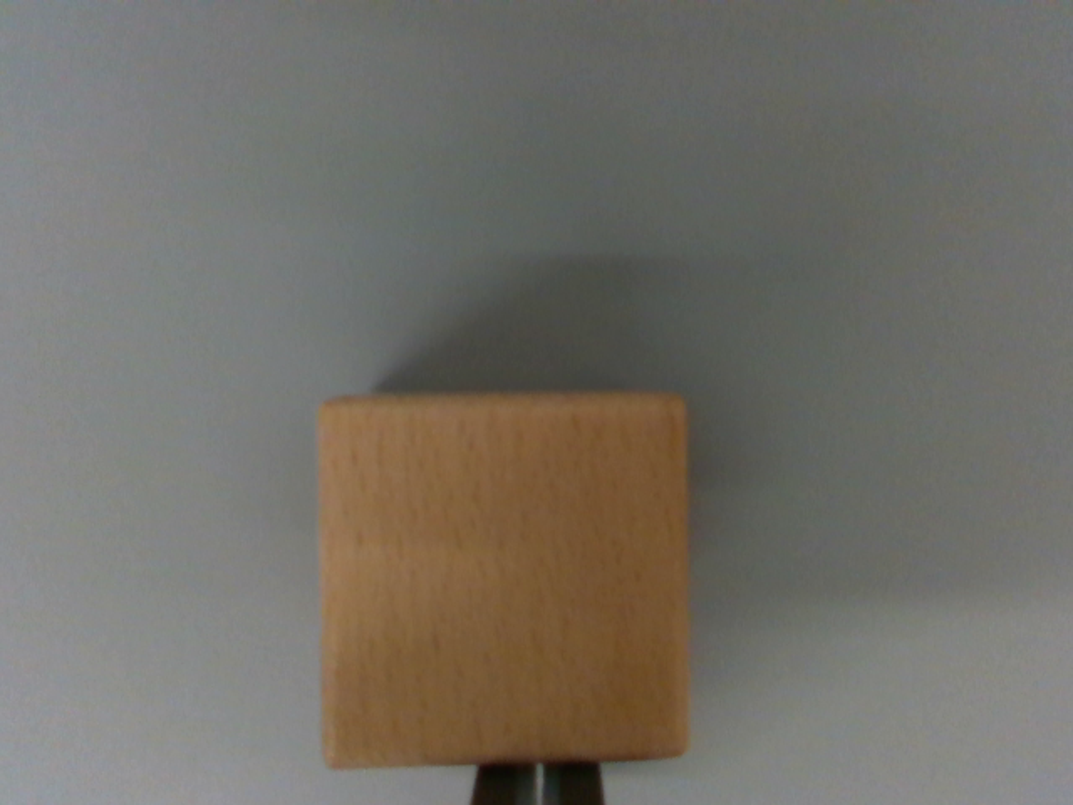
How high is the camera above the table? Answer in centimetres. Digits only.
16.4

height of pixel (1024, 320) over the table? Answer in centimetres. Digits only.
0.0

